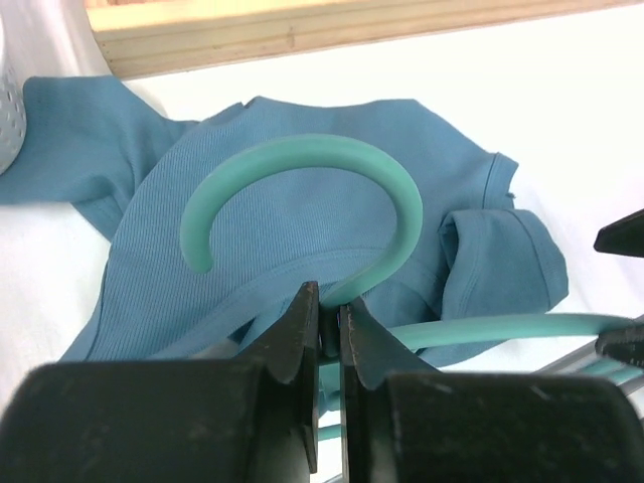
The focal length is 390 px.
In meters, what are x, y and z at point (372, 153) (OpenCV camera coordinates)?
(0.010, -0.020, 0.087)

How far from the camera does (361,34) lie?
320 mm

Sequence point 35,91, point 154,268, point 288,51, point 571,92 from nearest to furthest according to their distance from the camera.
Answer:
point 154,268
point 35,91
point 288,51
point 571,92

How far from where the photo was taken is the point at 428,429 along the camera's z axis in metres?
0.03

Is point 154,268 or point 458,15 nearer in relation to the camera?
point 154,268

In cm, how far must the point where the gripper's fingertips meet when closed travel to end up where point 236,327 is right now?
8.7

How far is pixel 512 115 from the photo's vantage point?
13.80 inches

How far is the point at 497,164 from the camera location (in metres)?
0.30

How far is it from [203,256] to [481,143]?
303 millimetres

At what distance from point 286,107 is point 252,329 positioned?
157 mm

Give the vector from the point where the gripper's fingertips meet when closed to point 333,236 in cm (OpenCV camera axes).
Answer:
(0.3, -2.2, 10.0)

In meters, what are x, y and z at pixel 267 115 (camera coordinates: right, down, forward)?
(-0.041, -0.087, 0.269)

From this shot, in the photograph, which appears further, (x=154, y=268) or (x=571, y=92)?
(x=571, y=92)

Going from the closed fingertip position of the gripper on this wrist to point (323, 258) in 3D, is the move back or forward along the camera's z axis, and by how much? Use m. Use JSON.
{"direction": "forward", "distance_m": 0.092}

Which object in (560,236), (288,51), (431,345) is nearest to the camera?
(431,345)

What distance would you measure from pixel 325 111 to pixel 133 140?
136 millimetres

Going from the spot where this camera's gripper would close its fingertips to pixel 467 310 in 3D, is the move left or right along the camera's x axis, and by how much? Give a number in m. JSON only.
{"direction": "right", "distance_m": 0.092}

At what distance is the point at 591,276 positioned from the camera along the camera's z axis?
332 millimetres

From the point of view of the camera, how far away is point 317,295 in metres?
0.13

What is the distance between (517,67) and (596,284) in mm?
208

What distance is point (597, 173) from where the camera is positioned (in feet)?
1.17

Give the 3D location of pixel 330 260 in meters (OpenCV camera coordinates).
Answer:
(0.002, 0.011, 0.242)

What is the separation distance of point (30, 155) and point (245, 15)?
16.5 cm

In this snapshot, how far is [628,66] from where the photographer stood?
1.302 ft

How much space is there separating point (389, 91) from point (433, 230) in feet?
0.43

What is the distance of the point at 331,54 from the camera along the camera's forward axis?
0.32 m

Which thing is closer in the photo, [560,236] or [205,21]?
[205,21]
